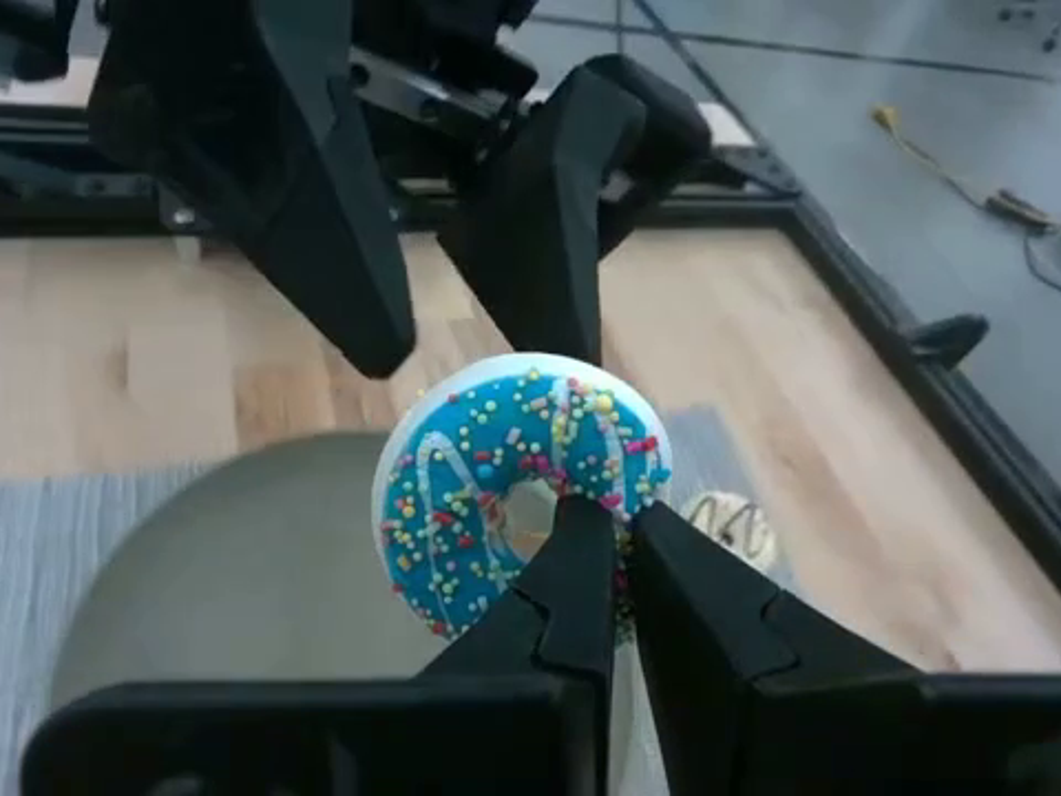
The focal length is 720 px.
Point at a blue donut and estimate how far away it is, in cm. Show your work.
Position in the image: (551, 423)
Opposite edges: (383, 554), (630, 387)
Apparent size = sqrt((630 - 383)**2 + (554 - 387)**2) = 298 px
Actual size ~ 4.3 cm
Distance = focal length * actual size / apparent size = 720 * 4.3 / 298 = 10.4 cm
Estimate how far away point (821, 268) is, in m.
0.526
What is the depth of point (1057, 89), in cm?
394.2
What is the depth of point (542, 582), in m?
0.077
